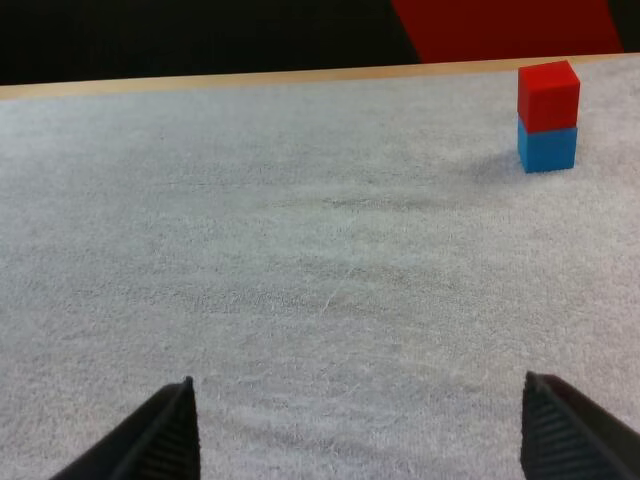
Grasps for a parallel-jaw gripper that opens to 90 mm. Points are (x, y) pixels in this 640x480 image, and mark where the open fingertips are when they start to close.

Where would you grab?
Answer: [[508, 114], [584, 103]]

